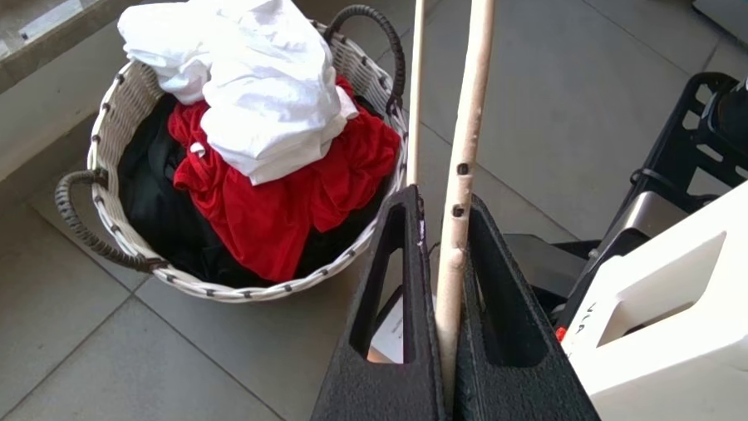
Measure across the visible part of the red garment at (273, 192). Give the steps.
Real span ≈ 22.1 cm
Edge pixels: (187, 191), (374, 194)
Apparent span = √((374 - 187)² + (194 - 191)²) = 187 px
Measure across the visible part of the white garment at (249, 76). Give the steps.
Real span ≈ 24.1 cm
Edge pixels: (189, 1), (316, 160)
Apparent span = √((316 - 189)² + (160 - 1)²) = 203 px
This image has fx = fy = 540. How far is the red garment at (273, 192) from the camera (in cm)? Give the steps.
Distance from the camera = focal length · real span / apparent span = 540 · 22.1 / 187 = 63.8 cm
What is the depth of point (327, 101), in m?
0.59
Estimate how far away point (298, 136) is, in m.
0.58
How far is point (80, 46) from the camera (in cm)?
80.2
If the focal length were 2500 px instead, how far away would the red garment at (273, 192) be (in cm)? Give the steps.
Distance from the camera = focal length · real span / apparent span = 2500 · 22.1 / 187 = 295.5 cm
